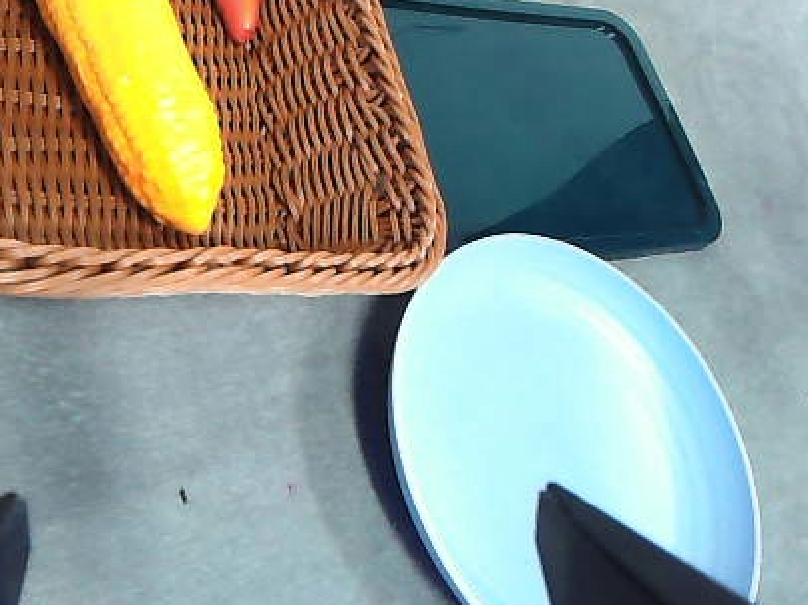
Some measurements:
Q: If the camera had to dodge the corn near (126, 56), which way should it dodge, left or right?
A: right
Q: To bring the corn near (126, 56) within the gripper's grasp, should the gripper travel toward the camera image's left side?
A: yes
